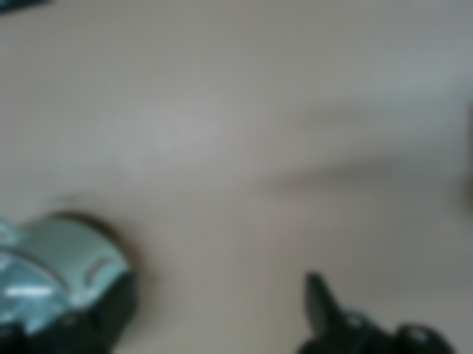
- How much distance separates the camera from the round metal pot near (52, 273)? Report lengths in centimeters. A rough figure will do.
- Approximately 35 centimetres.
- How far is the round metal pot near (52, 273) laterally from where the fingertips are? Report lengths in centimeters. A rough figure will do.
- 22 centimetres to the left.
